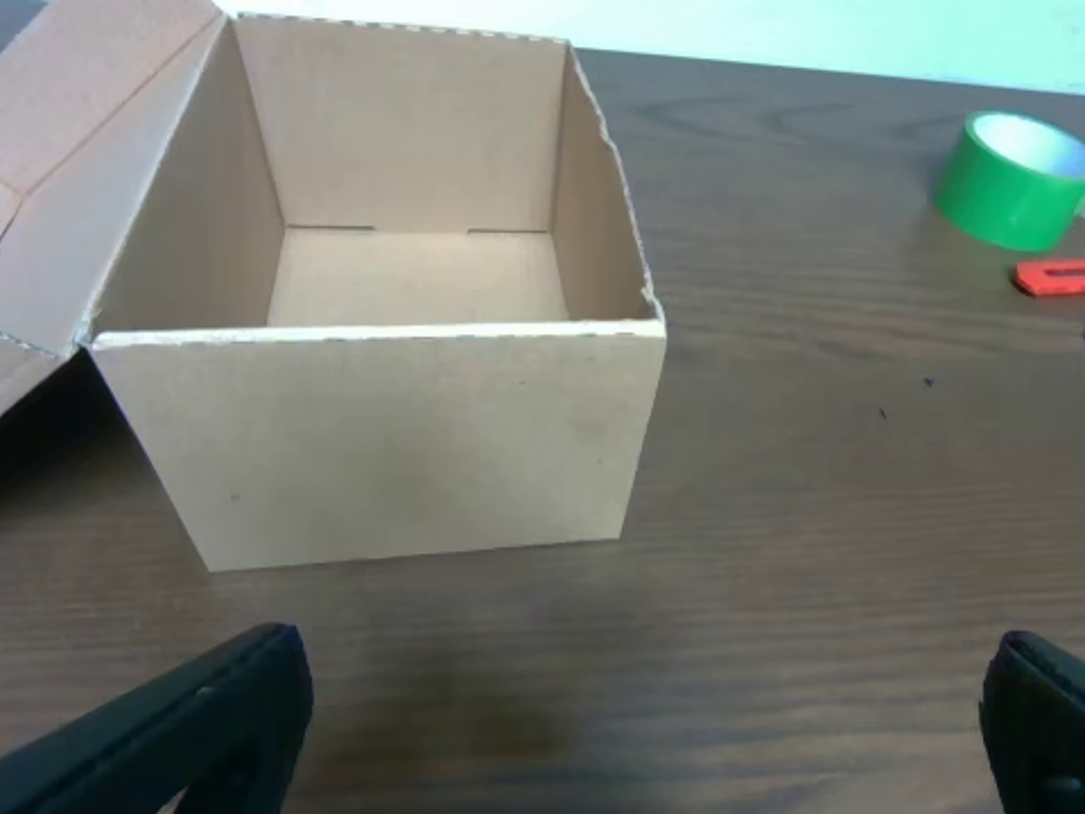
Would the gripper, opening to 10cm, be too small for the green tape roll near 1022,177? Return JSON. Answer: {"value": false}
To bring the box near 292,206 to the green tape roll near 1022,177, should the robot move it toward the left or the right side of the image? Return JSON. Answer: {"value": "right"}
